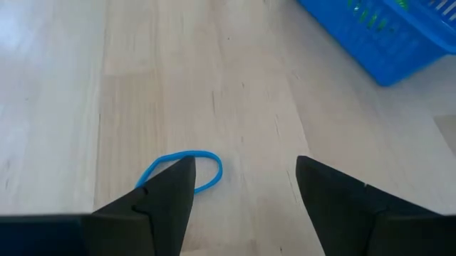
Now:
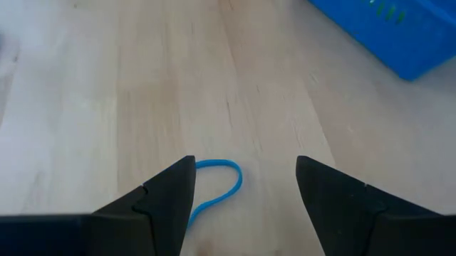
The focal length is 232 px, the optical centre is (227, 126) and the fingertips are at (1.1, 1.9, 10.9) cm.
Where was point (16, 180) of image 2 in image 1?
out of view
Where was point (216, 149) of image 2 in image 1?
[198, 141]
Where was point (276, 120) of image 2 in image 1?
[259, 116]
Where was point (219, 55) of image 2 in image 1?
[207, 49]
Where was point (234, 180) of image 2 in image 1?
[214, 172]
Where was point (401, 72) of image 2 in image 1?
[379, 78]
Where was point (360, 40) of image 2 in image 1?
[343, 45]
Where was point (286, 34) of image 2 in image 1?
[273, 34]
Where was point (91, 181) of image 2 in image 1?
[67, 169]
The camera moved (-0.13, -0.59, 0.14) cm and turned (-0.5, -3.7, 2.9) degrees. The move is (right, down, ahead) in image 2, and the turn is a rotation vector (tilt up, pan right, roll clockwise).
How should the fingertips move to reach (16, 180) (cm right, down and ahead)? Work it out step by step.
In image 1: out of view, so can't triangulate
Estimated depth ≈ 16.0 cm
Right of the camera ≈ -14.7 cm
Down from the camera ≈ 3.8 cm
From the fingertips = (right, down, depth) − fingertips = (-14.7, 3.8, 16.0) − (1.1, 1.9, 10.9) = (-15.8, 1.9, 5.1) cm
Between the fingers? no
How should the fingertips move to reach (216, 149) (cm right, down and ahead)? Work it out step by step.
In image 1: (198, 141)
Lens distortion: small
Corrected for the turn = (198, 141) rotated by (0.5, 3.7, -2.9) degrees = (214, 140)
Disparity in y = 140 − 149 = -9 px, too small to triangulate
Estimated depth ≈ 15.5 cm
Right of the camera = (x − centre x) × depth ÷ focal length = (216 − 227) × 15.5 ÷ 232 = -0.7 cm
Down from the camera = (y − centre y) × depth ÷ focal length = (149 − 126) × 15.5 ÷ 232 = 1.5 cm
From the fingertips = (right, down, depth) − fingertips = (-0.7, 1.5, 15.5) − (1.1, 1.9, 10.9) = (-1.8, -0.4, 4.6) cm
Between the fingers? no
